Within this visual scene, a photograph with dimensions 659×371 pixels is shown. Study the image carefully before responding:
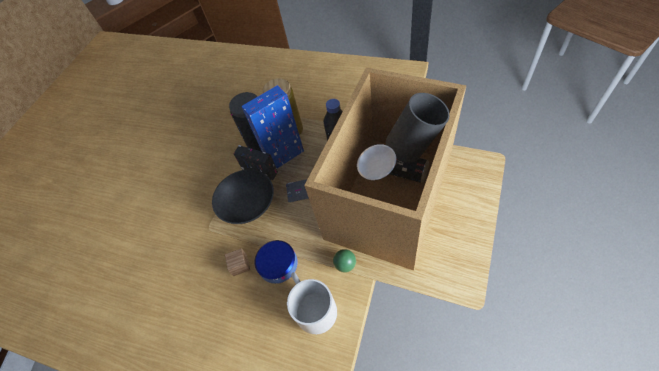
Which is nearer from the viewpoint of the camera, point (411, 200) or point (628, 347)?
point (411, 200)

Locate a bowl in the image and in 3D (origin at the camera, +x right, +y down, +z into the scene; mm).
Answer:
[243,196], at (-206, 27, 912)

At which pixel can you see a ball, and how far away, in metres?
(344, 260), 0.749 metres

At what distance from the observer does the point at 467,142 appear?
6.760 feet

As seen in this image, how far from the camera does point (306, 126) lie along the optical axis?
1.010m

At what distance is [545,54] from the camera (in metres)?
2.332

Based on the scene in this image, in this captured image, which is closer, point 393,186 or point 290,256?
point 290,256

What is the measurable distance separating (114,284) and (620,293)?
182.3cm

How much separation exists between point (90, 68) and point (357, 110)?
1.025 metres

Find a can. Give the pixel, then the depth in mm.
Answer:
(276, 261), 778 mm

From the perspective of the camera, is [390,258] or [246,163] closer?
[390,258]

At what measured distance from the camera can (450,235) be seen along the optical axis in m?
0.797

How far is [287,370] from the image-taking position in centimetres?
70.0

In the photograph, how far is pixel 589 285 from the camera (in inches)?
62.71

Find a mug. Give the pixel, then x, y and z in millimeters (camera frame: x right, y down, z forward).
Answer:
[312, 305], at (-34, 237, 754)

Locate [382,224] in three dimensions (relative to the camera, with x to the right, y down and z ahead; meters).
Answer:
(0.089, 0.065, 0.649)

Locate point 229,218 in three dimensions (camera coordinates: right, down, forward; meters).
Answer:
(-0.225, 0.076, 0.865)

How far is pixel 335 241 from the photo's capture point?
0.805 metres

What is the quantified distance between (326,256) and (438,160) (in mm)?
318

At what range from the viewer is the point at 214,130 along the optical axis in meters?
1.050

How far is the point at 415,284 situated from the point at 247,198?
1.402 ft
